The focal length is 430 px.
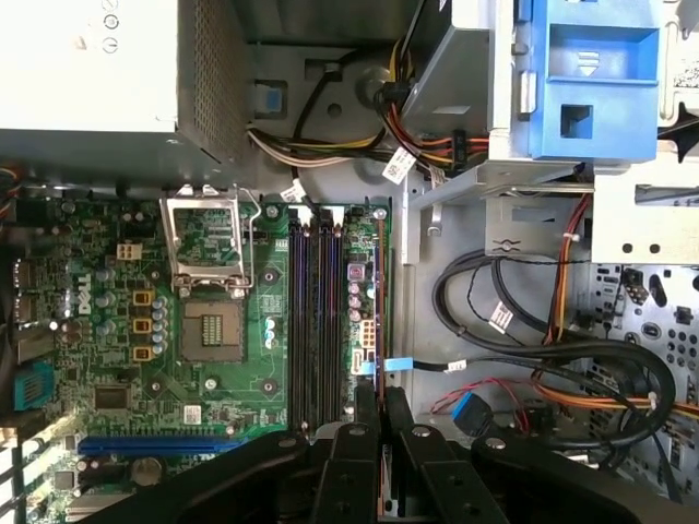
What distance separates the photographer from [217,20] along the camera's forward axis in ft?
0.64

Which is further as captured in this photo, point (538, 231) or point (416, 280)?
point (416, 280)

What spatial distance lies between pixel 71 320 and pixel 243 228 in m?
0.13

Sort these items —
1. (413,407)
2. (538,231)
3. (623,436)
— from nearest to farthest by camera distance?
(623,436)
(538,231)
(413,407)

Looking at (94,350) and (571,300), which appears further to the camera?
(571,300)

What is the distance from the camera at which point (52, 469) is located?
0.29 m

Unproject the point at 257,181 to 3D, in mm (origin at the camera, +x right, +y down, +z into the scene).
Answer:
(-64, -58, 296)

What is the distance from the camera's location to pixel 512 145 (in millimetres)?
147

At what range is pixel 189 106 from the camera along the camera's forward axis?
0.15 meters

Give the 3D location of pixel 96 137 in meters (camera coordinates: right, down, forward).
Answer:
(-0.090, -0.046, 0.152)

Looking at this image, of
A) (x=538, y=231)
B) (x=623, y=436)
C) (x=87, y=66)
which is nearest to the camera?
(x=87, y=66)

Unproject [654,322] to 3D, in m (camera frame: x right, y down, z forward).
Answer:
(0.181, 0.033, 0.254)

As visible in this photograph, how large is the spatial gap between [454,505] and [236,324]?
229 mm

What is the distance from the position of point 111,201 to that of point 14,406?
137 millimetres

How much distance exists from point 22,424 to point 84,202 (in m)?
0.14

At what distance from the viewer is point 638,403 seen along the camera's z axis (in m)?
0.23

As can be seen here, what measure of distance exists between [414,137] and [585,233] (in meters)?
0.12

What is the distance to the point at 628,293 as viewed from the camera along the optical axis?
0.905 feet

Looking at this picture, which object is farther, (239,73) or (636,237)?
(239,73)

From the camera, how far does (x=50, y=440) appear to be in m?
0.29

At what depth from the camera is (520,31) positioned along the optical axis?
144mm

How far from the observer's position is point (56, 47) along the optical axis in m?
0.14

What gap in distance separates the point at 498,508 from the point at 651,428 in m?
0.19
